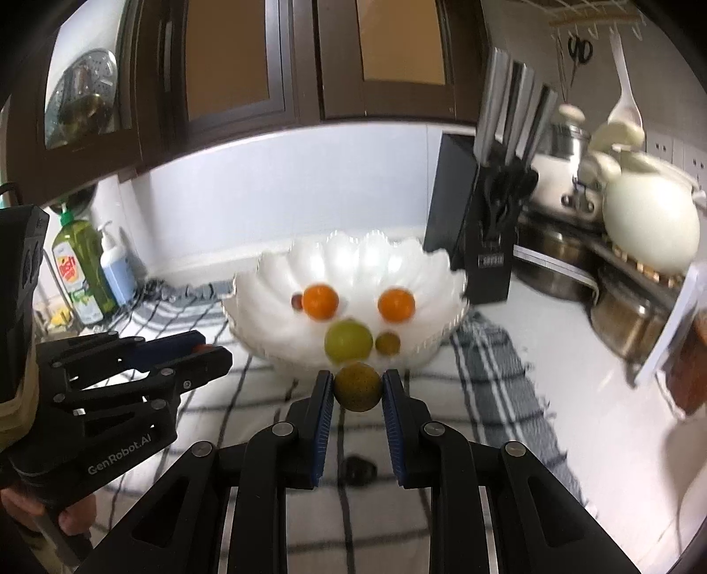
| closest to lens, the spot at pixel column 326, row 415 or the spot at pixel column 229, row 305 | spot at pixel column 326, row 415 |
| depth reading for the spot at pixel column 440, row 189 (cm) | 35.0 |
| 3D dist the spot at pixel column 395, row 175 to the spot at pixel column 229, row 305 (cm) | 33.7 |
